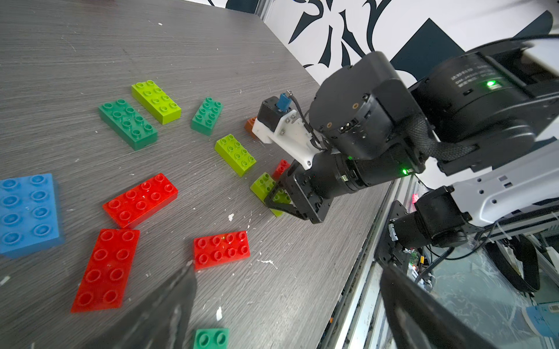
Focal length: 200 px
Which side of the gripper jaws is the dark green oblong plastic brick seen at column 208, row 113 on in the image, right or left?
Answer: left
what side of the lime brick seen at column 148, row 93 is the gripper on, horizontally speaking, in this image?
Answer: right
